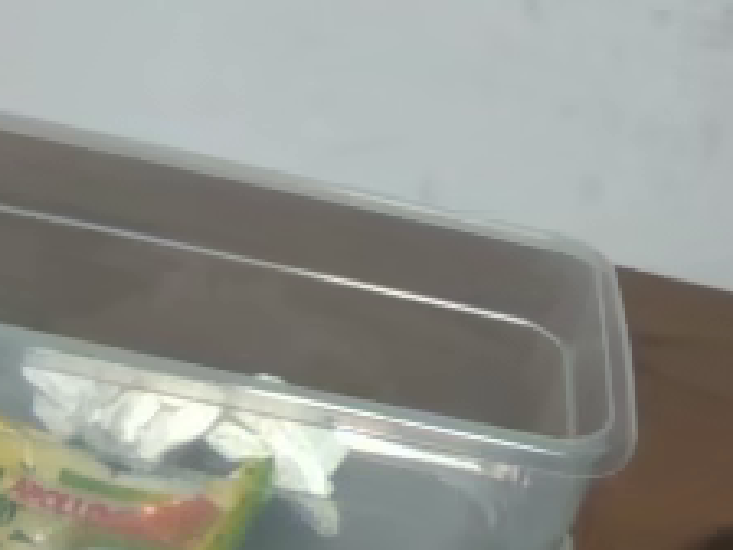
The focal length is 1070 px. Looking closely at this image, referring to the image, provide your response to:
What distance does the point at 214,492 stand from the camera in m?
0.276

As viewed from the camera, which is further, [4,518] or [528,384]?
[528,384]

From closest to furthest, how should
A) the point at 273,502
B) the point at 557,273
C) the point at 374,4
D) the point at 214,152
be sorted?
1. the point at 273,502
2. the point at 557,273
3. the point at 374,4
4. the point at 214,152

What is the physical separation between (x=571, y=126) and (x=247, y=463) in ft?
1.256

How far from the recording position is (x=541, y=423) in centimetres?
35.4

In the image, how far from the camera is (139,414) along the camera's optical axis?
26.6cm

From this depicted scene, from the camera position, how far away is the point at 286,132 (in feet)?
2.064

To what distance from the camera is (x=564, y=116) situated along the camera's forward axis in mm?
597

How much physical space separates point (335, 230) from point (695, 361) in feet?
0.776

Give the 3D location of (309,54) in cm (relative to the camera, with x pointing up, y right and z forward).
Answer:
(12.0, -3.0, 60.9)

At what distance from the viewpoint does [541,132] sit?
603 mm

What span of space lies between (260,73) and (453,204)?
13.1 centimetres

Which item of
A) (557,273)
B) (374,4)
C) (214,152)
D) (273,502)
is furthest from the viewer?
(214,152)

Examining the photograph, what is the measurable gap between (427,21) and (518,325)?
10.65 inches

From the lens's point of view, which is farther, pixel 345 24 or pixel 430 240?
pixel 345 24

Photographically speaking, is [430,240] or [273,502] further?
[430,240]

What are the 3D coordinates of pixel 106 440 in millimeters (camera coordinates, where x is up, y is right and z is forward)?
(-42, -65, 272)

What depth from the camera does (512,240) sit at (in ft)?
1.194

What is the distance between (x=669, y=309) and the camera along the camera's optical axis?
1.869ft

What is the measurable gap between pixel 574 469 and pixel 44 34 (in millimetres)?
478

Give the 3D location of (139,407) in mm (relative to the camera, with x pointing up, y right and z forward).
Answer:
(-33, -55, 265)

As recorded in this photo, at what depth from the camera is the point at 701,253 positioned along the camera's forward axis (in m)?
0.614

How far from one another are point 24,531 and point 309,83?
0.374 meters
